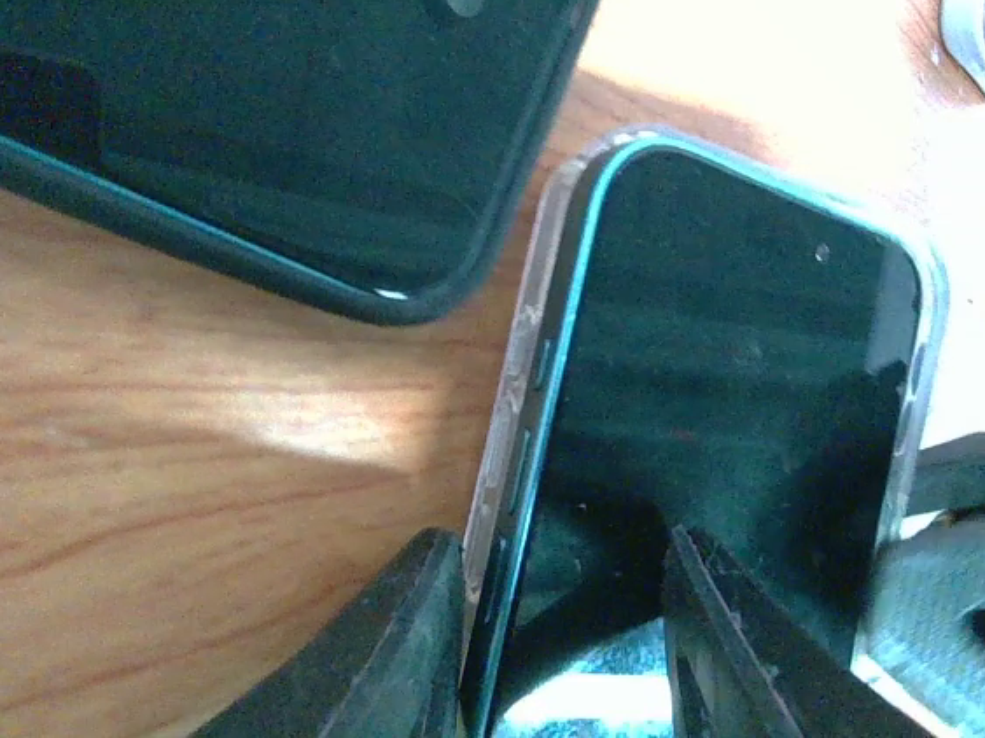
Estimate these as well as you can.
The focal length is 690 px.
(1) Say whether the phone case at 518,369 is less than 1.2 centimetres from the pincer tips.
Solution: no
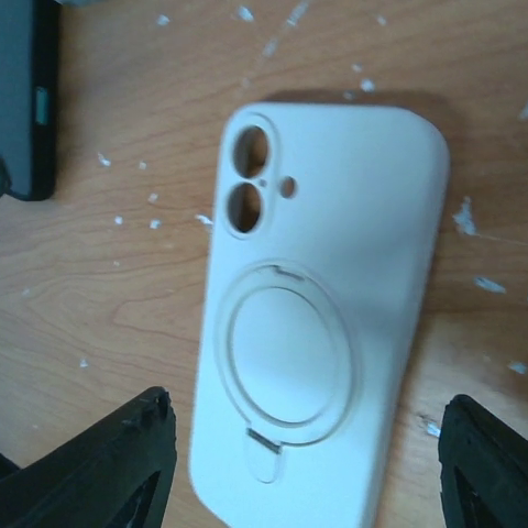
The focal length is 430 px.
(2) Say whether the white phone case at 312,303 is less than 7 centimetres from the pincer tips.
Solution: yes
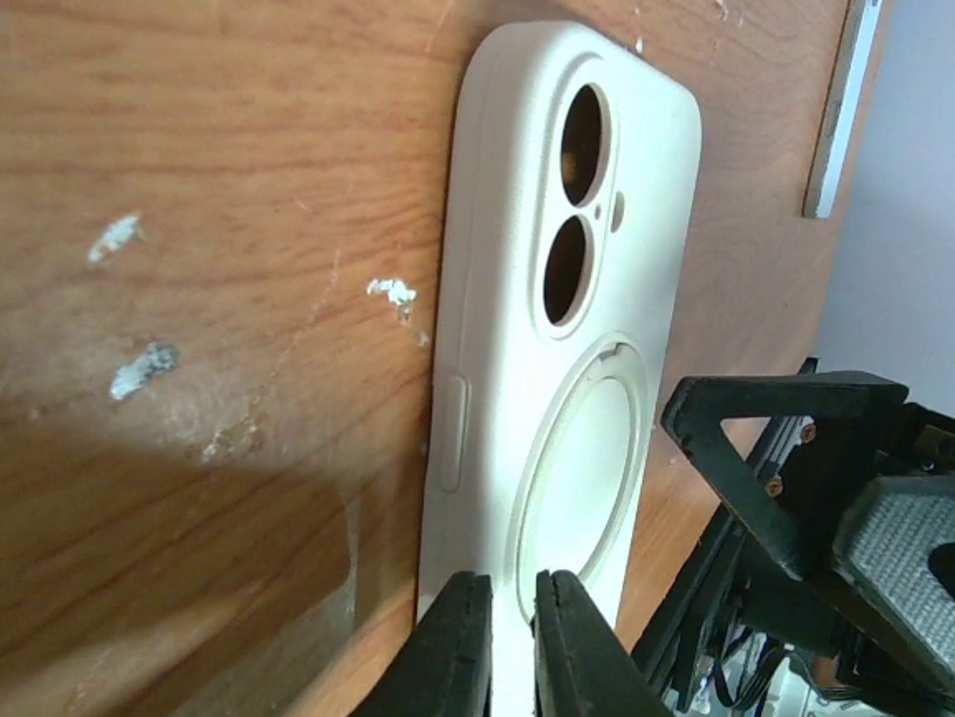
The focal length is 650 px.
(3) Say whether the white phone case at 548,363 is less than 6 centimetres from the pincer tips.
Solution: yes
